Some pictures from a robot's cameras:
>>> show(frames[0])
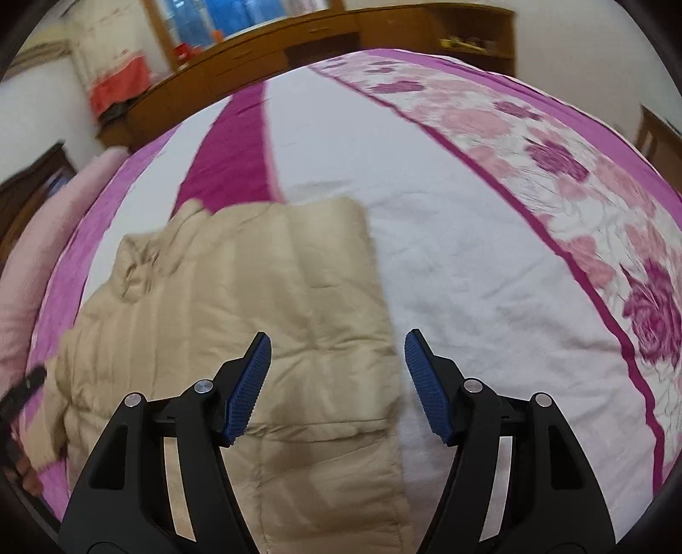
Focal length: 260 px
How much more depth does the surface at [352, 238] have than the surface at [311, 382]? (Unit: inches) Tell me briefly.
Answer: Around 1.3 inches, I think.
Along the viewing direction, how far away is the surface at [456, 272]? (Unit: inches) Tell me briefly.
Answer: Roughly 6.9 inches.
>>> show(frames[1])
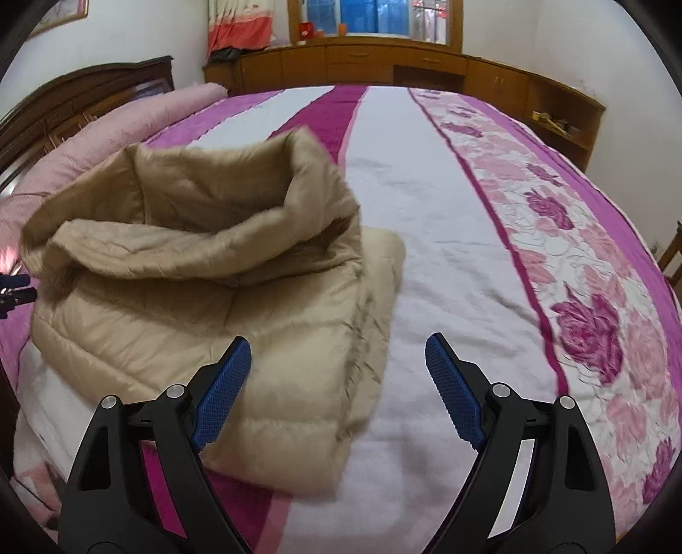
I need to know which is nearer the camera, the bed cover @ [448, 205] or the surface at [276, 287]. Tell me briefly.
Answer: The surface at [276, 287] is in front.
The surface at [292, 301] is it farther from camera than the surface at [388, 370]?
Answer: No.
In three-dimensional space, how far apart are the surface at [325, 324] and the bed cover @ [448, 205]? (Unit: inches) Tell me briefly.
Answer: They're about 9.8 inches apart.
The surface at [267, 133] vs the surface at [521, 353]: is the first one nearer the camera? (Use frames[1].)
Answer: No.
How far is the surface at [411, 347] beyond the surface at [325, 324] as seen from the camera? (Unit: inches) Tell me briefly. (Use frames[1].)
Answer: 2.0 inches more distance.
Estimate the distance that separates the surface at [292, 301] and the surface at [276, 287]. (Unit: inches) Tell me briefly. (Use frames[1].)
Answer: Roughly 0.7 inches.
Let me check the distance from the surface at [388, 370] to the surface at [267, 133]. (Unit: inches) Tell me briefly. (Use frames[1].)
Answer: It's about 23.6 inches.
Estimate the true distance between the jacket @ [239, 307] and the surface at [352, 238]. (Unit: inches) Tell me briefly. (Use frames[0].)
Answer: I'd say 3.5 inches.
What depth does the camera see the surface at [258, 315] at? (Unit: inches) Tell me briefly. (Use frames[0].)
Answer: 6.4 inches.
